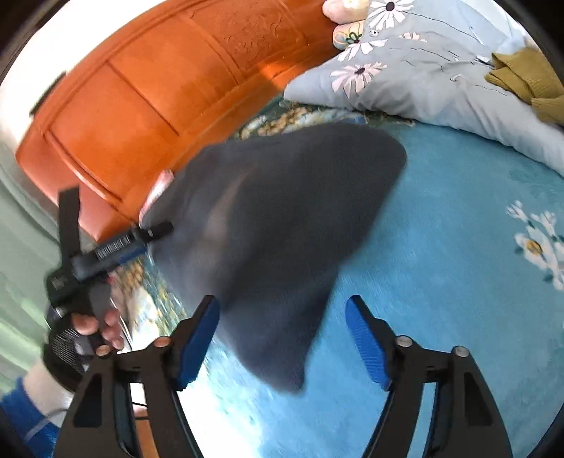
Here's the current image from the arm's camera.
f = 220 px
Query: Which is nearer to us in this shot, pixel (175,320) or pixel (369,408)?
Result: pixel (369,408)
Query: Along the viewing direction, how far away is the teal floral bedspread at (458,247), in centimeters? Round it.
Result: 13
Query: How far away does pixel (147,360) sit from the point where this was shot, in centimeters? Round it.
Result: 6
